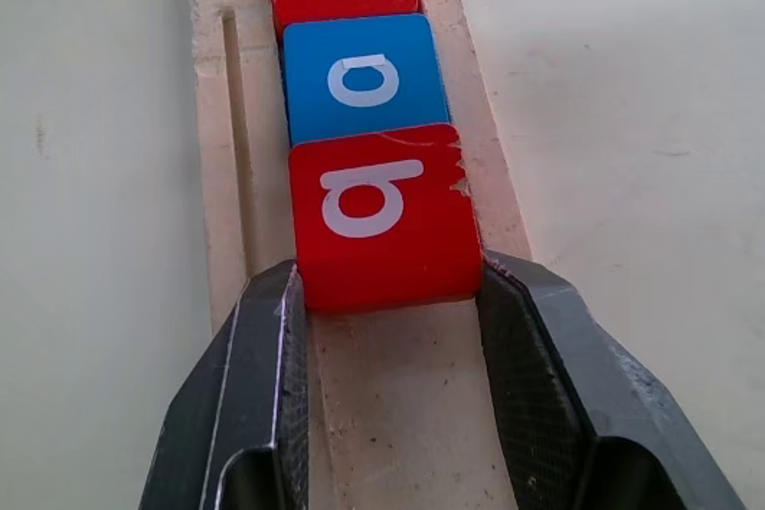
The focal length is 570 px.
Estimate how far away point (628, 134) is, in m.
0.115
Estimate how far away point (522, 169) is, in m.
0.114
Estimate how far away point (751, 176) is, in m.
0.112
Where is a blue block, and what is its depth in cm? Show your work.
Location: (363, 74)
Edges: (286, 85), (437, 63)
Size in the image = sqrt((437 - 286)**2 + (85 - 63)**2) = 153 px
Real size ~ 2.9 cm
Distance from the camera = focal length * real size / size in the image = 570 * 2.9 / 153 = 10.8 cm
